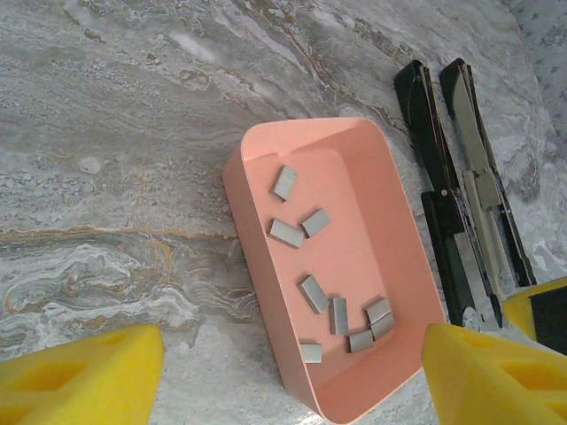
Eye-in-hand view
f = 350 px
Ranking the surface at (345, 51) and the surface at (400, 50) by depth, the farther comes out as the surface at (400, 50).
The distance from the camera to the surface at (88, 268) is 7.0 inches.
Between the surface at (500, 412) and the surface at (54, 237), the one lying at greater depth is the surface at (54, 237).
